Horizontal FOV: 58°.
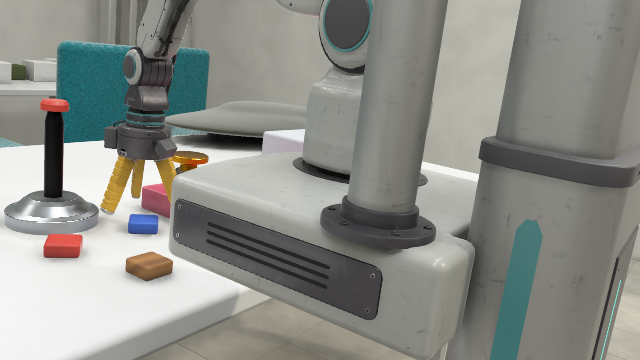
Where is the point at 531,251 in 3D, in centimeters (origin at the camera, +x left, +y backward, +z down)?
(-15.5, -42.3, 5.2)

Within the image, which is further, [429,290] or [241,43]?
[241,43]

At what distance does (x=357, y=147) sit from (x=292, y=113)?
1.713 m

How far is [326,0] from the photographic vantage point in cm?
60.3

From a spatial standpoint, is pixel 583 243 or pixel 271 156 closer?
pixel 583 243

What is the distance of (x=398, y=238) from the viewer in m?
0.405

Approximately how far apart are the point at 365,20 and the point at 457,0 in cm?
383.9

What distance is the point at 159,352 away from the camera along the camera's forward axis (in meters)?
1.965

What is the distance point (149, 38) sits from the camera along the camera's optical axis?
0.907 meters

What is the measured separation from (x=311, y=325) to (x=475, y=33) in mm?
2652

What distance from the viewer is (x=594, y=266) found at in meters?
0.411

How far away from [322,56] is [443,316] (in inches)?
178.85

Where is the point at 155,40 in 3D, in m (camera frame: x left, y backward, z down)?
(0.256, -0.897, -0.217)

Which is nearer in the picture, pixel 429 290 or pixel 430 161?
pixel 429 290

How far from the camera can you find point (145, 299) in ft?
2.500

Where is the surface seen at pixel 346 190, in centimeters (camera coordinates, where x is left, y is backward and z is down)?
(-2.5, -55.4, 1.0)

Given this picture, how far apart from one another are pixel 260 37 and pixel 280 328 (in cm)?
347.9

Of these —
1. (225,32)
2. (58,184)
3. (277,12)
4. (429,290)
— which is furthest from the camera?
(225,32)

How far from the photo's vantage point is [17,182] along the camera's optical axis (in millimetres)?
1211

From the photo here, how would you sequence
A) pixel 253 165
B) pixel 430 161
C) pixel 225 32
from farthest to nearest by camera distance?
1. pixel 225 32
2. pixel 430 161
3. pixel 253 165

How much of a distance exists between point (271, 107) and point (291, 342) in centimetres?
87.4

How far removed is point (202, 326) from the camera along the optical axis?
2.573ft

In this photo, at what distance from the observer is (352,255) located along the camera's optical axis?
16.86 inches
